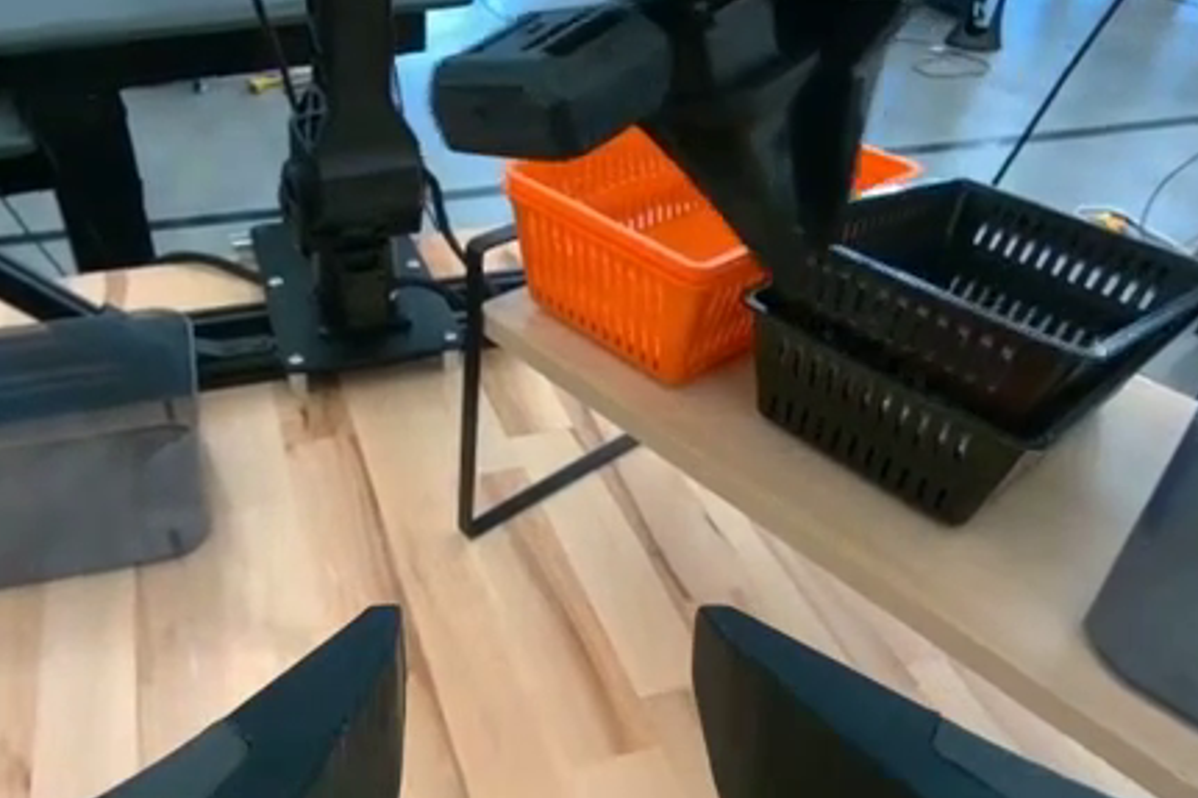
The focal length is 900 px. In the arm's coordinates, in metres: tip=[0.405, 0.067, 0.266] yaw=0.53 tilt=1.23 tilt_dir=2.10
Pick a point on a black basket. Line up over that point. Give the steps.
Black basket: at (977, 323)
Where the gripper would land: below the picture
Gap right in the picture ≈ 0.140 m
Gap up in the picture ≈ 0.164 m
Picture right, in the arm's axes = (cos(yaw), sin(yaw)) = (cos(0.53), sin(0.53)) = (0.863, 0.506)
Picture up, in the arm's axes = (-sin(yaw), cos(yaw)) = (-0.506, 0.863)
Move = gap right × picture right + gap up × picture up = 0.140 × (0.863, 0.506) + 0.164 × (-0.506, 0.863) = (0.038, 0.212) m
New position = tip + move = (0.405, 0.067) + (0.038, 0.212) = (0.443, 0.279) m
Length of the move = √(0.038² + 0.212²) = 0.215 m
Lined up before moving (within 0.02 m)? 0.215 ≥ 0.02, so no
